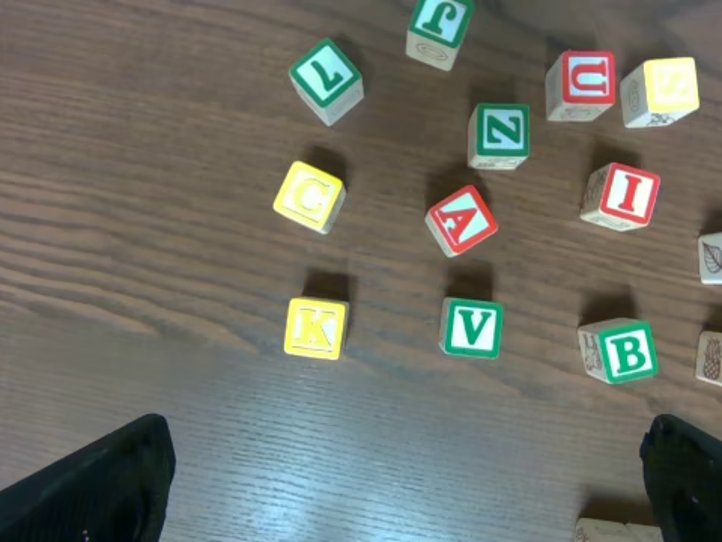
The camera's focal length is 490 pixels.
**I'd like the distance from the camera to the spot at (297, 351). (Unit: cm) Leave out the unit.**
26.7

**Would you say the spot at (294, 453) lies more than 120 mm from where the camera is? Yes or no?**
Yes.

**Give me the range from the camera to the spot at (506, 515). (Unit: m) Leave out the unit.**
0.287

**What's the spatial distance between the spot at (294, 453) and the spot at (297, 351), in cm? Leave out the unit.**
7.2

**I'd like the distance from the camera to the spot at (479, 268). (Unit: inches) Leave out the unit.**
11.5

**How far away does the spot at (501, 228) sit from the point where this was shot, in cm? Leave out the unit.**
29.2

